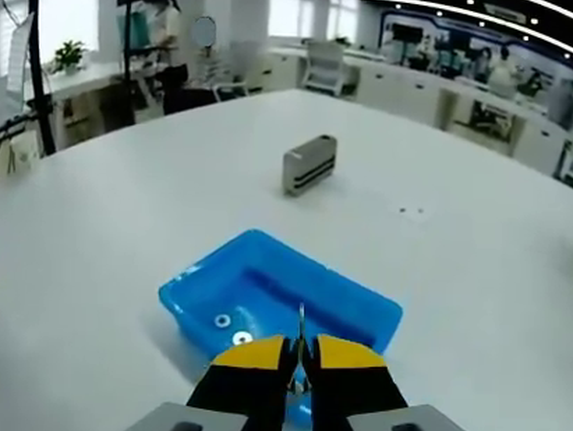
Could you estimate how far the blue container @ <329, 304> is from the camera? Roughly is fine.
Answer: roughly 26 centimeters
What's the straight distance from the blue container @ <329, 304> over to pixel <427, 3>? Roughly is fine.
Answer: roughly 653 centimeters
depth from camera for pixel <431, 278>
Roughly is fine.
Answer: roughly 32 centimeters
